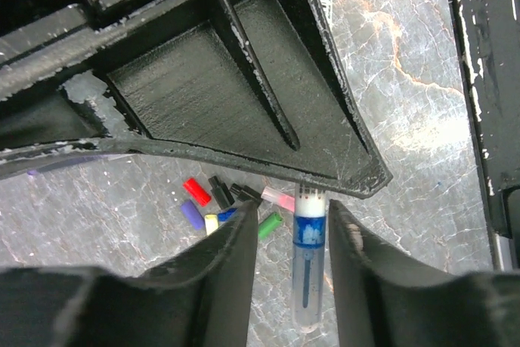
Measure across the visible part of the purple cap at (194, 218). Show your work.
True size ≈ 3.1 cm
Edges: (184, 202), (201, 228)
Size in the image = sqrt((201 - 184)^2 + (228 - 202)^2) = 31 px
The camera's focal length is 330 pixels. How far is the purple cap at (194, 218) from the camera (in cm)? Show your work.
Distance = focal length * true size / size in the image = 330 * 3.1 / 31 = 33.0 cm
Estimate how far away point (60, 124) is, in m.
0.079
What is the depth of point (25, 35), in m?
0.065
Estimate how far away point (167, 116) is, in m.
0.090
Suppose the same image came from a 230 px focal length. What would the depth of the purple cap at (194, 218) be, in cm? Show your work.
Distance = focal length * true size / size in the image = 230 * 3.1 / 31 = 23.0 cm
